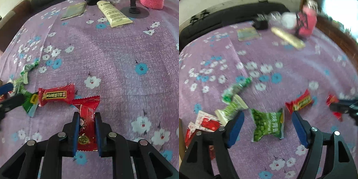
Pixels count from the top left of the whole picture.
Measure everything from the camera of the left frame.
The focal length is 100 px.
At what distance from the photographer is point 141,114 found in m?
0.118

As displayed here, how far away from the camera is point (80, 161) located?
0.389 ft

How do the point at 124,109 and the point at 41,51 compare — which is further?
the point at 41,51

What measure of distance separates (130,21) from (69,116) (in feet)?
0.750

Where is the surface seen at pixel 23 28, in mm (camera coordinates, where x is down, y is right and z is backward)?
(-347, -369, -413)

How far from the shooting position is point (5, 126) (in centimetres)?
19.0

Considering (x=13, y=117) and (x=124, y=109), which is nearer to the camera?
(x=124, y=109)

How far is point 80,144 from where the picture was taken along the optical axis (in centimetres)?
10.0

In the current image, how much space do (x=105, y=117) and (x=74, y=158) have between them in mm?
76

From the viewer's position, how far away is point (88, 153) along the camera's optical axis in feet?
0.395

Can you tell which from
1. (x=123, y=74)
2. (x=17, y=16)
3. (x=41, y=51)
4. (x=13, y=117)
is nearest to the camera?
(x=123, y=74)

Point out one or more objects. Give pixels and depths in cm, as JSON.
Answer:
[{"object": "yellow label", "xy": [55, 95], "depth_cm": 15.3}, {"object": "black phone stand", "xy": [134, 9], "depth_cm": 19.5}, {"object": "red candy packet", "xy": [87, 122], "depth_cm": 11.2}, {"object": "booklet", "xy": [74, 10], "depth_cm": 27.8}, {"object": "cream tube", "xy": [113, 13], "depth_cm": 18.8}]

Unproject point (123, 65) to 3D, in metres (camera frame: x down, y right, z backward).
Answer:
(-0.037, 0.052, -0.150)

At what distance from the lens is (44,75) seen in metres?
0.199

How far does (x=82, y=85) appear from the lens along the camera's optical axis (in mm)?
162

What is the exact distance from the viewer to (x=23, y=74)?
0.218 metres

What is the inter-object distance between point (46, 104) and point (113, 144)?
5.59 inches

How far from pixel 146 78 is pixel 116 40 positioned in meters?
0.090
